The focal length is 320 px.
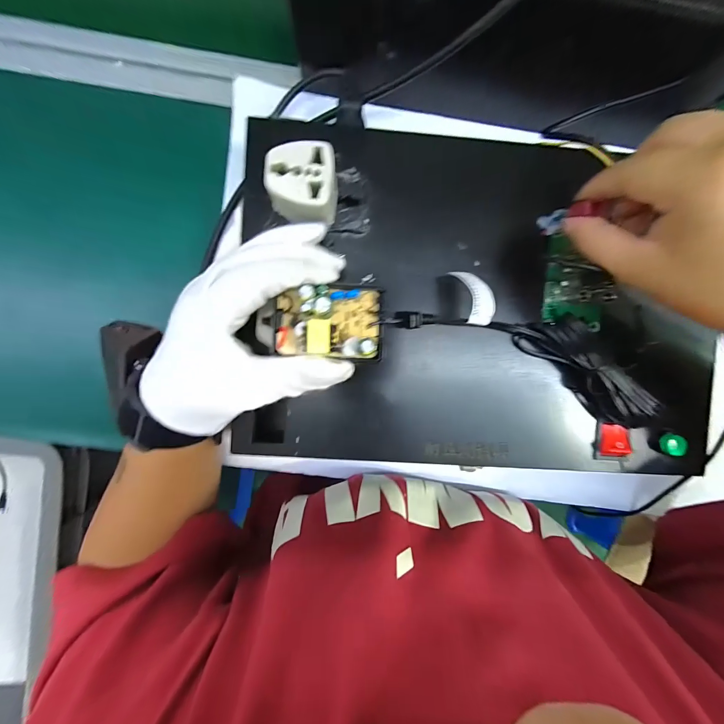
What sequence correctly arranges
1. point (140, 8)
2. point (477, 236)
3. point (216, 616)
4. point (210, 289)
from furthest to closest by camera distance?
point (140, 8), point (477, 236), point (216, 616), point (210, 289)

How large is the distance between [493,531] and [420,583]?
0.208ft

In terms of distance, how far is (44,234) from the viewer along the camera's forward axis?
1.733ft

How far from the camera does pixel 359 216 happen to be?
21.4cm

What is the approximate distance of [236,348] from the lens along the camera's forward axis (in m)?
0.165

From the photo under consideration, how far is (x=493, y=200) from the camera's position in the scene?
0.790ft

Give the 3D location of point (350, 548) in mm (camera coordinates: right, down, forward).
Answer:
(-7, 113, 195)

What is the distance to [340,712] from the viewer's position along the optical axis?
0.424ft

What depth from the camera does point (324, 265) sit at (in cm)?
16.5

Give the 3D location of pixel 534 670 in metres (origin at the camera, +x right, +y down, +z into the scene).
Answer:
(0.083, 0.148, 0.155)

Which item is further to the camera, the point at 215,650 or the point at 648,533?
the point at 648,533

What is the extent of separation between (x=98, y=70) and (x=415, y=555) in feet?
1.423

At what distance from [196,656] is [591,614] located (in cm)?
20.8

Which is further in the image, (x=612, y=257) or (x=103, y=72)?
(x=103, y=72)

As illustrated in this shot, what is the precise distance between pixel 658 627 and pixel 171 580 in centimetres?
29.2

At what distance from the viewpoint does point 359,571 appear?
0.599 ft

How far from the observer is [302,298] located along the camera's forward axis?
0.153 m

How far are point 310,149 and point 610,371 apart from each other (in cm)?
23.3

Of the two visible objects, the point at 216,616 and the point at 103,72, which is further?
the point at 103,72

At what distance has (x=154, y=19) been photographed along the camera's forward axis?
846 millimetres

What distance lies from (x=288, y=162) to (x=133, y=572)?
0.276m

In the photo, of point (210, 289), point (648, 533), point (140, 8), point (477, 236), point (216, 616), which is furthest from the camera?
point (140, 8)

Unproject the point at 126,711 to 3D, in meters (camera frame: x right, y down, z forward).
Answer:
(-0.102, 0.151, 0.139)
